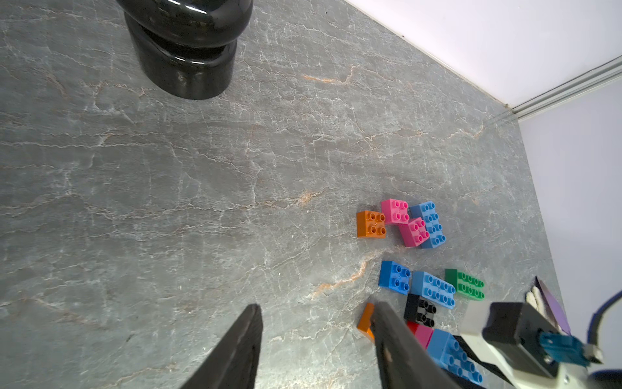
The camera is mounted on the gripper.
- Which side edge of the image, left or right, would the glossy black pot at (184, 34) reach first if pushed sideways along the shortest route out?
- left
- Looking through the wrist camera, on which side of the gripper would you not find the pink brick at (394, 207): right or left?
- left
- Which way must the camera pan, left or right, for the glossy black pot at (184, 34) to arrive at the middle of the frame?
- left
